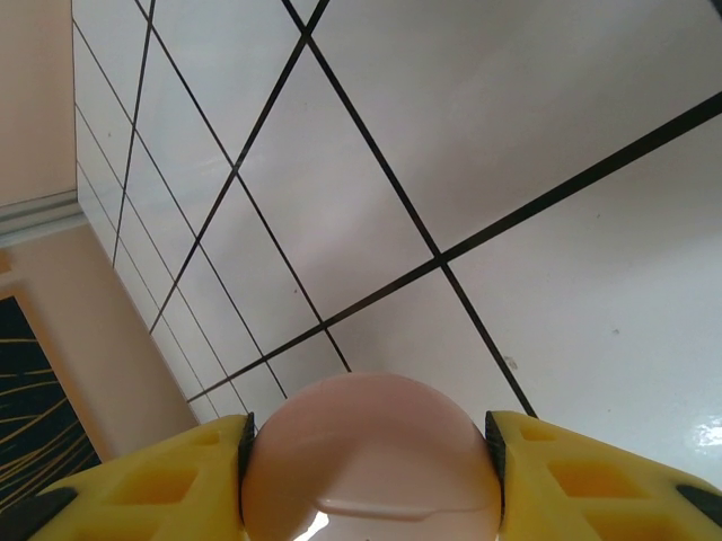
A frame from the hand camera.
Query: So how far away from us is pixel (218,370) in this picture?
Result: roughly 16 in
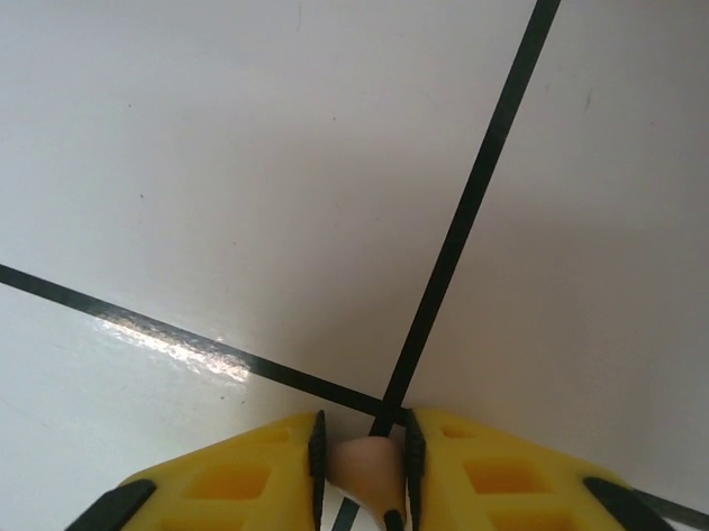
Query: So how far away from us is pixel (642,447) in this picture?
Result: roughly 4 in
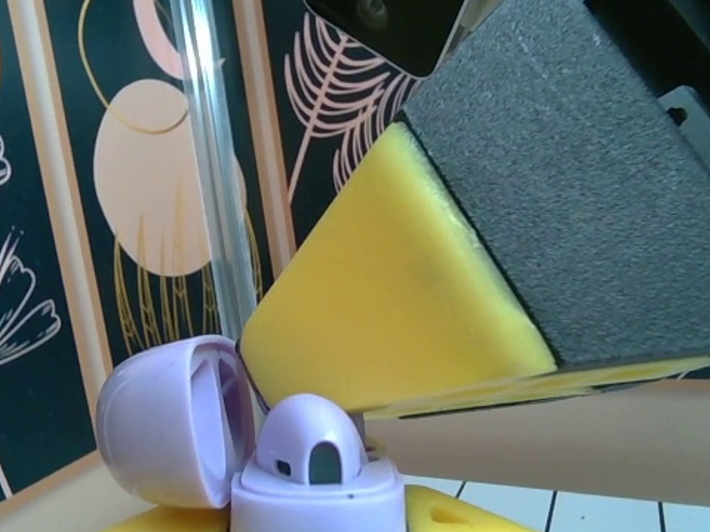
Query: So how far away from us is pixel (22,325) in this picture?
Result: roughly 21 in
